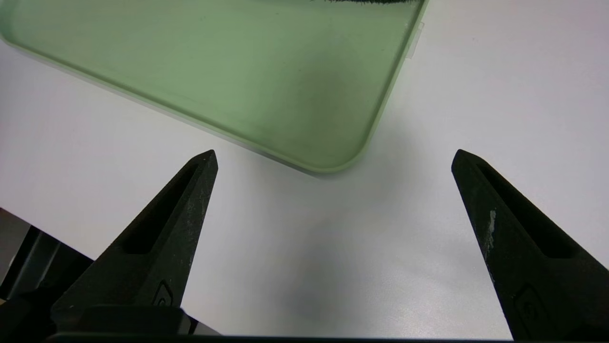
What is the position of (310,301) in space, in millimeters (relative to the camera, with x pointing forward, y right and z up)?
(229, 3, -95)

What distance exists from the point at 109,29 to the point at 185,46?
8.4 cm

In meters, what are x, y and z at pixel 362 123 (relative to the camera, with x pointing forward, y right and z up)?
(0.236, 0.043, 0.038)

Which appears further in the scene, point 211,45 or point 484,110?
point 211,45

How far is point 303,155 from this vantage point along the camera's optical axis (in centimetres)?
24.1

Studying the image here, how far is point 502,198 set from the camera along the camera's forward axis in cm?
8.7

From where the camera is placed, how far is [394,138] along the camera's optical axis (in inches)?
9.17

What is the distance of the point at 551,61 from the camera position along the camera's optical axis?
220 mm

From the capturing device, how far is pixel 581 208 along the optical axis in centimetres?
20.5

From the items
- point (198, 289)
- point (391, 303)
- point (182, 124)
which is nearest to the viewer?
point (391, 303)

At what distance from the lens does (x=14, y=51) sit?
1.014ft

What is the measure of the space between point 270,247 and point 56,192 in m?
0.209

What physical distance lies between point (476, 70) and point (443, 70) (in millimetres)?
24

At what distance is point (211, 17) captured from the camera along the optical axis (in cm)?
27.1

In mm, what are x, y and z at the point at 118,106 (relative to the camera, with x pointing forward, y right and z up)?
(280, -172, 61)

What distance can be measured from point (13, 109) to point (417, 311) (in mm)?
407

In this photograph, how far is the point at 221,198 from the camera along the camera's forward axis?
9.90 inches

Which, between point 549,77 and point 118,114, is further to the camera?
point 118,114

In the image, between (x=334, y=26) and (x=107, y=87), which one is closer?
(x=334, y=26)

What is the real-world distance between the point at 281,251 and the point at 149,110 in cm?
17.1

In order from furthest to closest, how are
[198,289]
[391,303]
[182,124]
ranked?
[182,124] → [198,289] → [391,303]

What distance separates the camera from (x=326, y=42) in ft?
0.818

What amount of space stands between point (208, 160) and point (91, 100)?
0.807ft
